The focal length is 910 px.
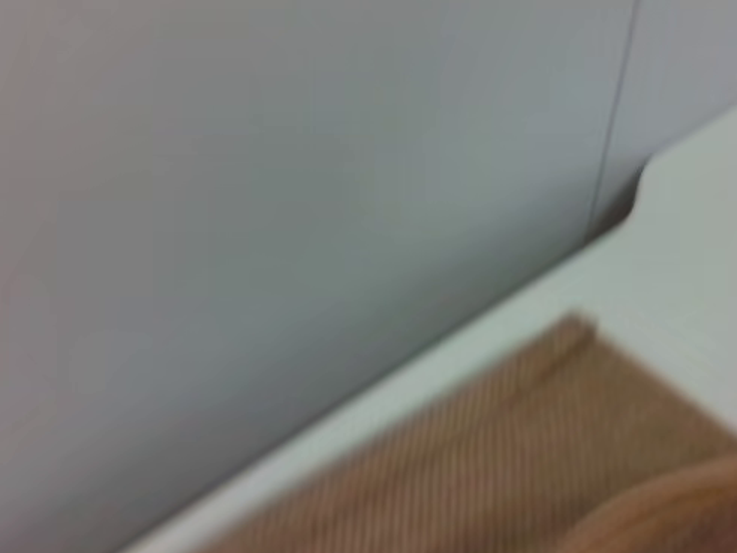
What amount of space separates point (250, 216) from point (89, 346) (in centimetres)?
6.9

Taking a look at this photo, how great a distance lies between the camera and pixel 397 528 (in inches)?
11.76

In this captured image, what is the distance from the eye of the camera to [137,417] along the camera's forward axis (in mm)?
330

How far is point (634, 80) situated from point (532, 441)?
0.180m

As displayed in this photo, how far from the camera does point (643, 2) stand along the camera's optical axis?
1.268ft

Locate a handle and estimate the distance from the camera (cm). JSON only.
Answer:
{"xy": [674, 514], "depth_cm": 30.3}

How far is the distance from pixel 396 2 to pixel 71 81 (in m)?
0.113

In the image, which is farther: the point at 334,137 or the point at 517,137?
the point at 517,137

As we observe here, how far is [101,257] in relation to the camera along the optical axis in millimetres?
280

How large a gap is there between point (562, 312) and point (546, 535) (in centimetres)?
11.0

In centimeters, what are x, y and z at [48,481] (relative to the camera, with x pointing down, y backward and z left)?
(7.2, -31.9, 11.2)

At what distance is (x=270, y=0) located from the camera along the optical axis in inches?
10.56

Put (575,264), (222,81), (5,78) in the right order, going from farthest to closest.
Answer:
(575,264)
(222,81)
(5,78)

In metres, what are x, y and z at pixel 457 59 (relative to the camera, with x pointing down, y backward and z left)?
(-0.079, -0.335, -0.032)

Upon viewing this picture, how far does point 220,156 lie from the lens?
0.946ft

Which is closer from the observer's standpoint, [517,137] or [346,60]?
[346,60]

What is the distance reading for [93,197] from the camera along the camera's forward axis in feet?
0.872

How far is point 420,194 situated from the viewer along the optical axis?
363mm
